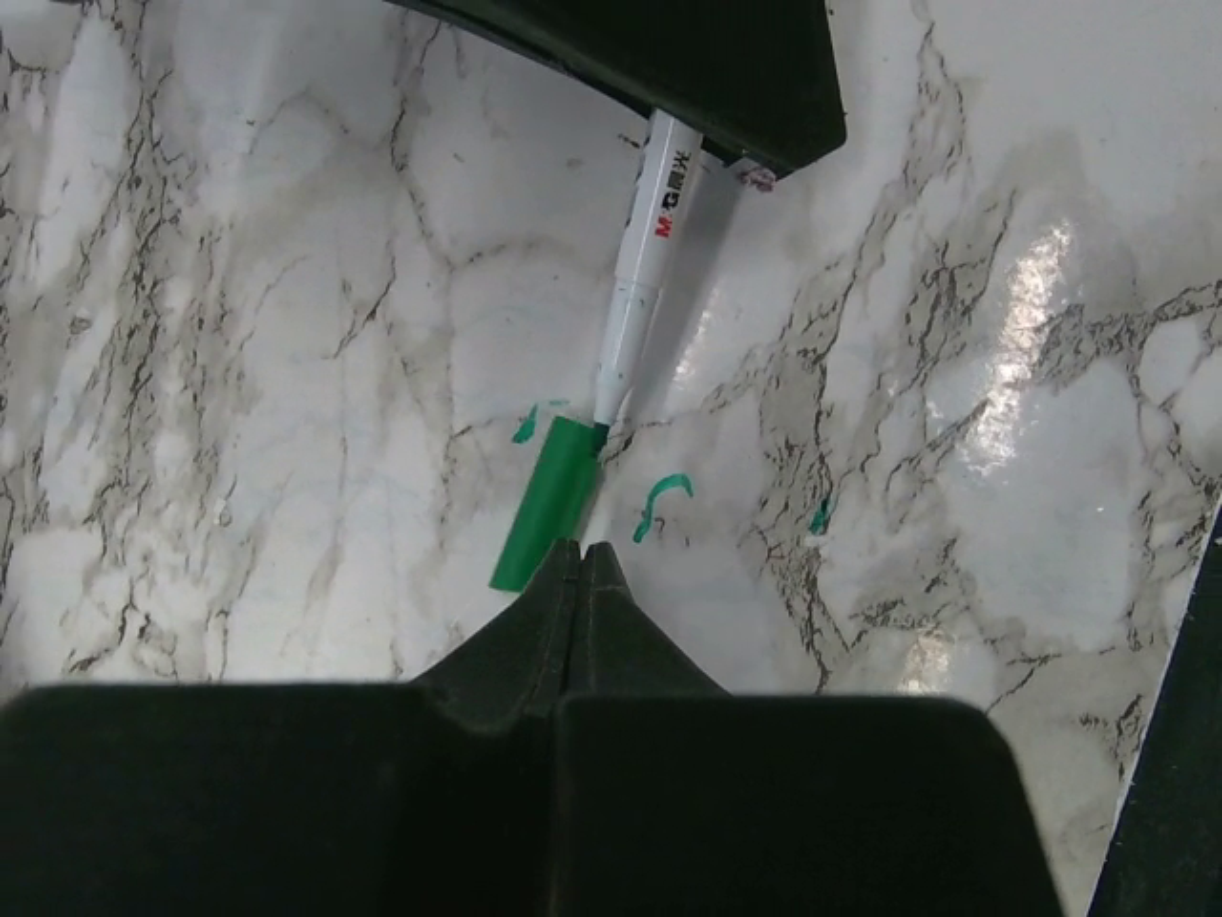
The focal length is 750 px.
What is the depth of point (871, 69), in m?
0.164
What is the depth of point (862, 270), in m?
0.163
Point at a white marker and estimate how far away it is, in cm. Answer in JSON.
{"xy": [673, 148], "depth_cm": 13.2}
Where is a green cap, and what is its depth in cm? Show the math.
Position in the image: (548, 511)
Opposite edges: (523, 500), (579, 521)
Span in the image = sqrt((579 - 523)^2 + (521 - 500)^2) = 60 px
Actual span ≈ 1.3 cm
Distance from the camera = focal length * actual span / span in the image = 750 * 1.3 / 60 = 16.2 cm
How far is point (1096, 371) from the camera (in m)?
0.153
